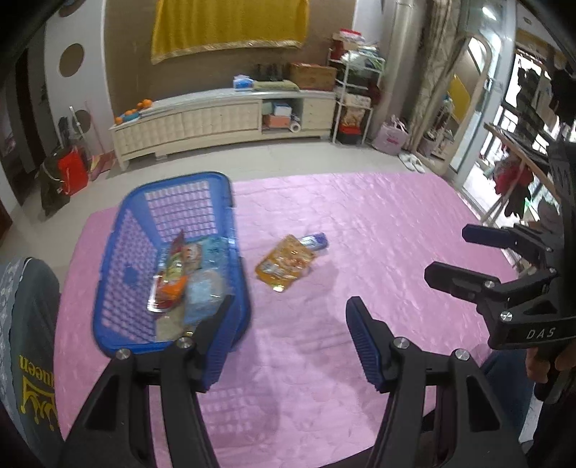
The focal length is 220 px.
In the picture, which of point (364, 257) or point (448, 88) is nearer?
point (364, 257)

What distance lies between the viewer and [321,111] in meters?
1.473

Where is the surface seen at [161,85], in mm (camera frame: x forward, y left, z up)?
(1170, 1022, 1222)

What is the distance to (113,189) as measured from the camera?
3.698ft

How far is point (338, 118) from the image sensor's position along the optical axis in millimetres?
1522

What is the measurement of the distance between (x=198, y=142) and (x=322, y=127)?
0.961m

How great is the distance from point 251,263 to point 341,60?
1.683 m

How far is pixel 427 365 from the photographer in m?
0.063

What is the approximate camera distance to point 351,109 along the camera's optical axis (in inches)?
57.36

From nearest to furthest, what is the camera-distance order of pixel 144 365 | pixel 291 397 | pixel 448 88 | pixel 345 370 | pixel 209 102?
1. pixel 144 365
2. pixel 291 397
3. pixel 345 370
4. pixel 209 102
5. pixel 448 88

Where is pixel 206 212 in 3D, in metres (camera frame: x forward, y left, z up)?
(0.355, 0.145, 0.050)

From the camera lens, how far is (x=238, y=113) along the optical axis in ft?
4.304

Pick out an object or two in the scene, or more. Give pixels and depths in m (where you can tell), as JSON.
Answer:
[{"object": "small blue-purple packet", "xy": [315, 241], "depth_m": 0.382}, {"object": "pink tablecloth", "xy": [378, 230], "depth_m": 0.441}, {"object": "blue plastic basket", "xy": [123, 273], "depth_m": 0.229}, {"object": "grey garment", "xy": [28, 324]}, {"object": "orange snack packet", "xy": [286, 261], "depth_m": 0.357}, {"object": "cream sideboard", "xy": [216, 118], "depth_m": 1.290}]

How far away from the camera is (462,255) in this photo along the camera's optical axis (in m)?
0.411

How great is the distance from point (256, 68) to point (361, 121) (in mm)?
956

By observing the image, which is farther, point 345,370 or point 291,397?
point 345,370

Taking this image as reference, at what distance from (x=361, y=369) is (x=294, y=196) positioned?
37.2cm

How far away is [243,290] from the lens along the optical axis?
0.646 feet
